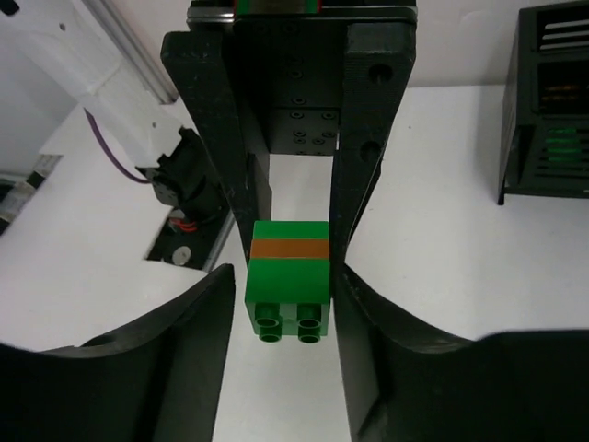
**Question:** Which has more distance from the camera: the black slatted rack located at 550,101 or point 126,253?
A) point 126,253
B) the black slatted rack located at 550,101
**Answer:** A)

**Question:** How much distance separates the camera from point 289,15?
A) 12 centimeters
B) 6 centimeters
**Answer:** A)

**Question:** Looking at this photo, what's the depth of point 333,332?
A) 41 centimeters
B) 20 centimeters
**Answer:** A)

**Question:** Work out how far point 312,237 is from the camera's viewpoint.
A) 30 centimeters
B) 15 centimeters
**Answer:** B)

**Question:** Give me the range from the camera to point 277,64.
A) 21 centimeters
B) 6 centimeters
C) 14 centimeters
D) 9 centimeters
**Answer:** C)

